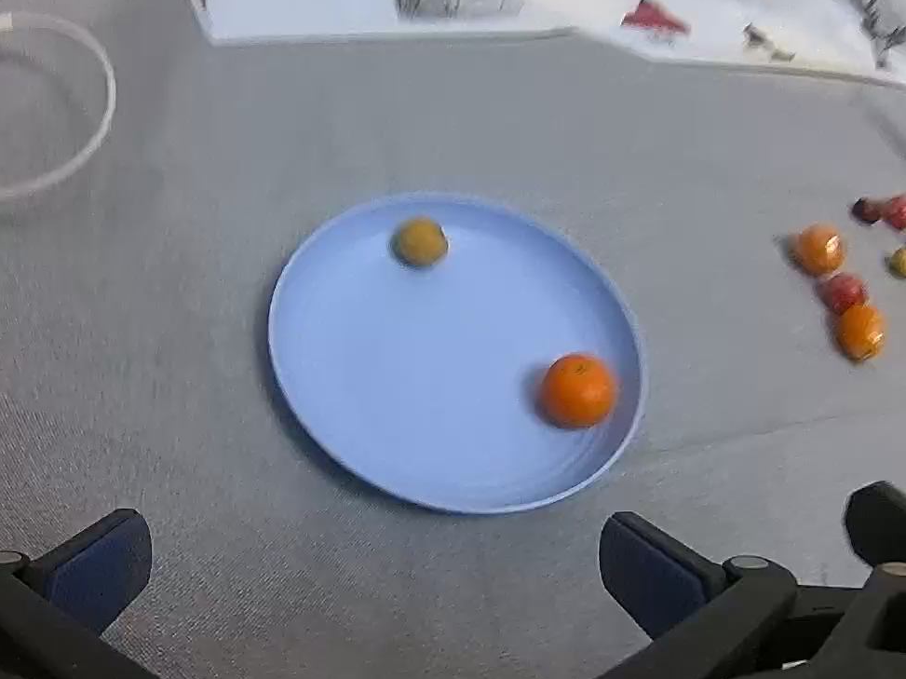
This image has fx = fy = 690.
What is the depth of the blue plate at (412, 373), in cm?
34.8
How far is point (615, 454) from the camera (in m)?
0.315
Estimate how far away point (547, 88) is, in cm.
51.8
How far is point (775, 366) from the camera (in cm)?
38.5
